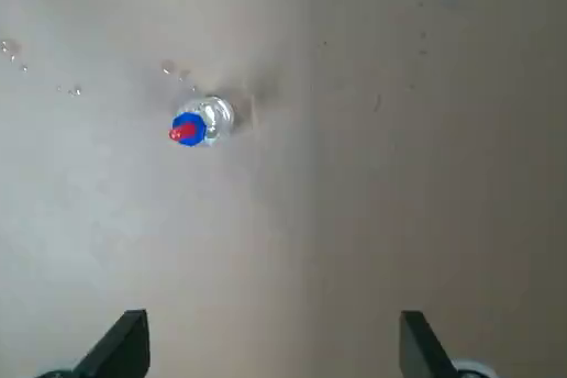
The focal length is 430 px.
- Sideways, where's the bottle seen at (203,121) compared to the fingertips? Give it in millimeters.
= left: 97
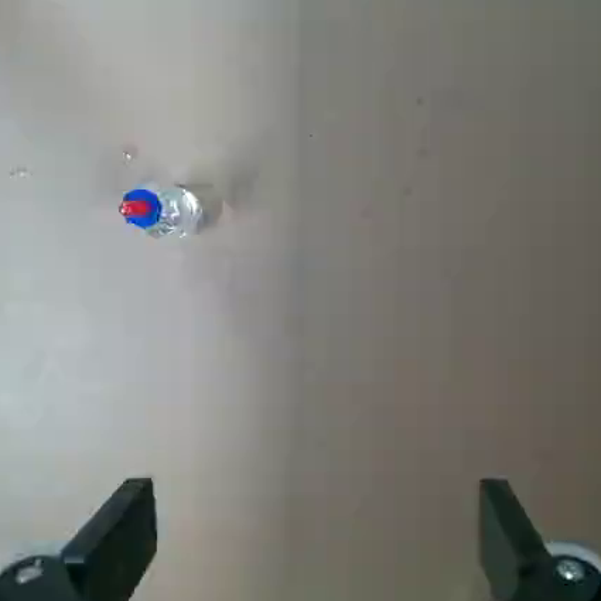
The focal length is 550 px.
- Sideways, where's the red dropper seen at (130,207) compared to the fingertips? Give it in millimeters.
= left: 194
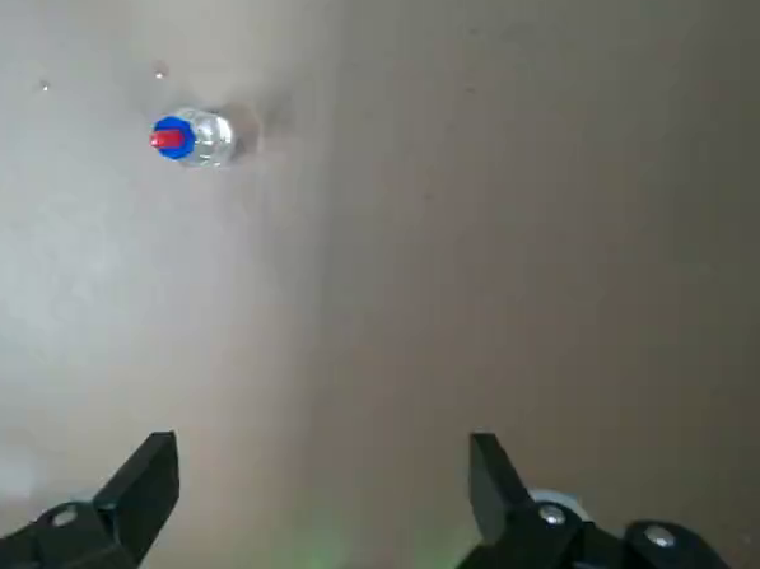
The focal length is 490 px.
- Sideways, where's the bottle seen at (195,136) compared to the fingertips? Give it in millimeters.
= left: 130
